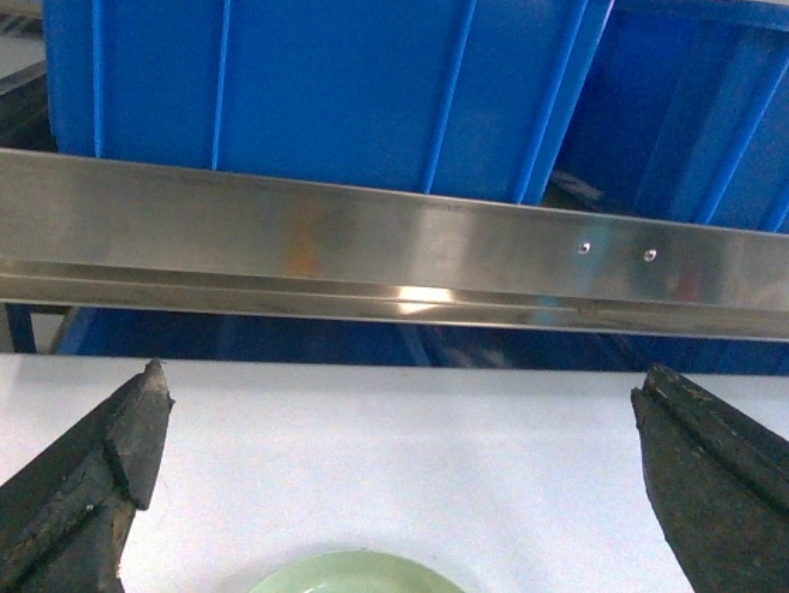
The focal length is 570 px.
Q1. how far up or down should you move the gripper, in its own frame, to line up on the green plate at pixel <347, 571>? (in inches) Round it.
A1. 10 in down.

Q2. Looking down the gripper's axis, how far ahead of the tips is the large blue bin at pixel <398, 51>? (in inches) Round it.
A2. Roughly 10 in.

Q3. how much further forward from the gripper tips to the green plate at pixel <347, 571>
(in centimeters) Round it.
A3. Roughly 12 cm.

